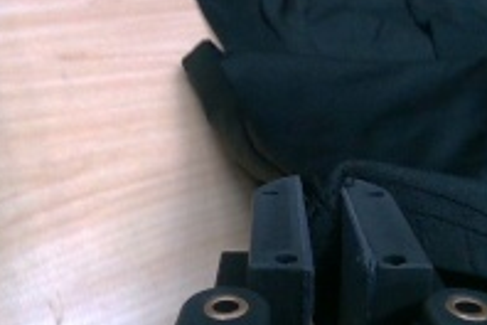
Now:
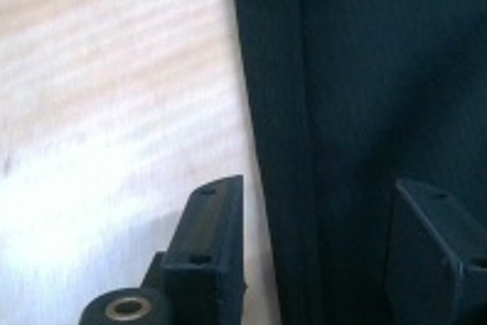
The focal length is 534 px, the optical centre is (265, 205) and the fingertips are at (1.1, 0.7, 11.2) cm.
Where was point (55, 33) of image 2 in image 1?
[92, 236]
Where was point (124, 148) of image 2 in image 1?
[131, 313]
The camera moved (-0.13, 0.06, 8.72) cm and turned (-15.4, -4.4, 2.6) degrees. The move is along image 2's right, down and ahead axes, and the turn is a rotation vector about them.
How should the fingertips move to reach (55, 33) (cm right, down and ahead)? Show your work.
In image 1: (92, 236)
Lens distortion: small
Corrected for the turn = (92, 236) rotated by (15.4, 4.4, -2.6) degrees = (132, 99)
Shift in x = 132 − 55 = 77 px
Pixels from centre = 132 − 265 = -133 px
Depth = (focal length × move right − pixels from centre × move ahead) / shift = (534 × (-0.13) − (-133) × 8.72) / 77 = (-69.42 − (-1159.76)) / 77 = 1090.34 / 77 = 14.2 cm
Right of the camera = (x − centre x) × depth / focal length = (55 − 265) × 14.2 / 534 = -5.6 cm
Down from the camera = (y − centre y) × depth / focal length = (33 − 205) × 14.2 / 534 = -4.6 cm
Offset = (right, down, depth) − fingertips = (-5.6, -4.6, 14.2) − (1.1, 0.7, 11.2) = (-6.7, -5.3, 3.0) cm
Between the fingers? no
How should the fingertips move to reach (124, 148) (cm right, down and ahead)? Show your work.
In image 1: (131, 313)
Lens distortion: small
Corrected for the turn = (131, 313) rotated by (15.4, 4.4, -2.6) degrees = (178, 172)
Shift in x = 178 − 124 = 54 px
Pixels from centre = 178 − 265 = -87 px
Depth = (focal length × move right − pixels from centre × move ahead) / shift = (534 × (-0.13) − (-87) × 8.72) / 54 = (-69.42 − (-758.64)) / 54 = 689.22 / 54 = 12.8 cm
Right of the camera = (x − centre x) × depth / focal length = (124 − 265) × 12.8 / 534 = -3.4 cm
Down from the camera = (y − centre y) × depth / focal length = (148 − 205) × 12.8 / 534 = -1.4 cm
Offset = (right, down, depth) − fingertips = (-3.4, -1.4, 12.8) − (1.1, 0.7, 11.2) = (-4.5, -2.1, 1.6) cm
Between the fingers? no
